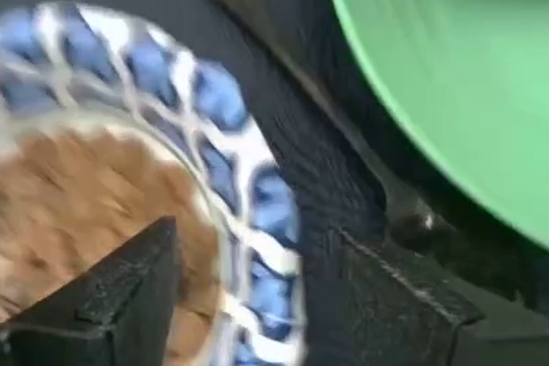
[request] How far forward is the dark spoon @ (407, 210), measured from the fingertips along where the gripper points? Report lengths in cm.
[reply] 4.2 centimeters
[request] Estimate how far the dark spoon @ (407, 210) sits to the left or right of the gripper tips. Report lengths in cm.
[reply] right 5.8 centimeters
